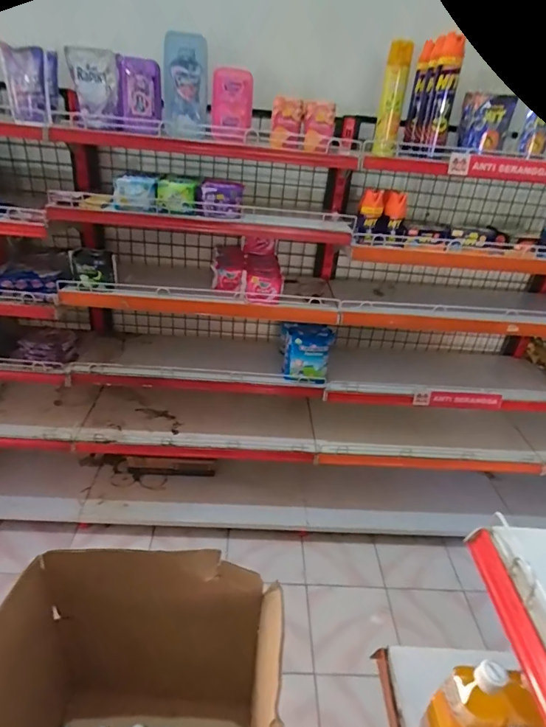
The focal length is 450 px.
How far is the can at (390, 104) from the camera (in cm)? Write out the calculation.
Opposite edges: (402, 39), (383, 156)
Actual span: about 32.6 cm
Span in pixels = sqrt((402 - 383)^2 + (156 - 39)^2) = 119 px
Depth = focal length * actual span / span in pixels = 450 * 32.6 / 119 = 123.3 cm
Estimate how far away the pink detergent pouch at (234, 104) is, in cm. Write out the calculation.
Opposite edges: (233, 67), (230, 140)
Actual span: about 19.7 cm
Span in pixels = sqrt((233 - 230)^2 + (140 - 67)^2) = 73 px
Depth = focal length * actual span / span in pixels = 450 * 19.7 / 73 = 121.4 cm
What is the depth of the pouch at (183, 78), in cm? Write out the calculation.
Opposite edges: (185, 32), (185, 137)
Actual span: about 28.6 cm
Span in pixels = 137 - 32 = 105 px
Depth = focal length * actual span / span in pixels = 450 * 28.6 / 105 = 122.6 cm
